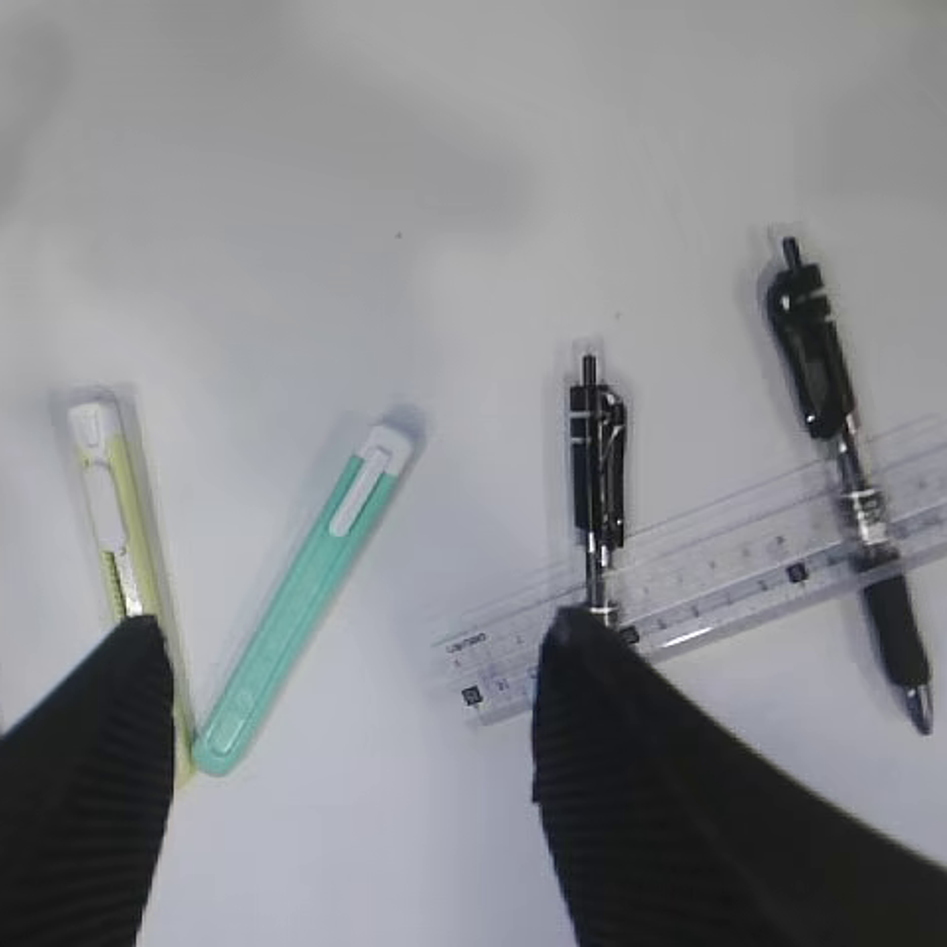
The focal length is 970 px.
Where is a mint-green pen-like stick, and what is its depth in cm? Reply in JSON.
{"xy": [358, 502], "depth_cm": 29.3}
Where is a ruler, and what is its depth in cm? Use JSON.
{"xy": [760, 553], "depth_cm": 27.8}
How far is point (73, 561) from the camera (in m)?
0.324
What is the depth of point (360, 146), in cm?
30.1
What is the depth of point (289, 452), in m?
0.310
